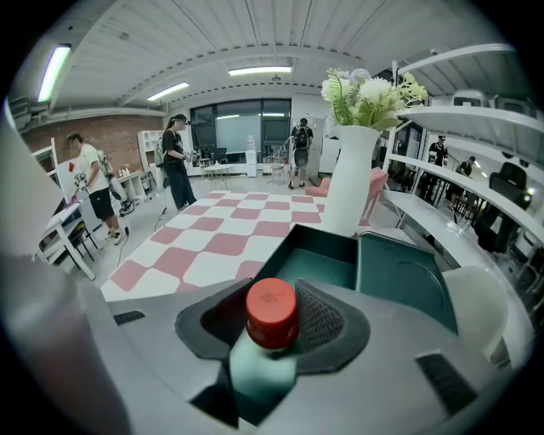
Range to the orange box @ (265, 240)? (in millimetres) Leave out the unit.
No orange box visible
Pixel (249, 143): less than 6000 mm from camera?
Yes
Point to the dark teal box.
(327, 240)
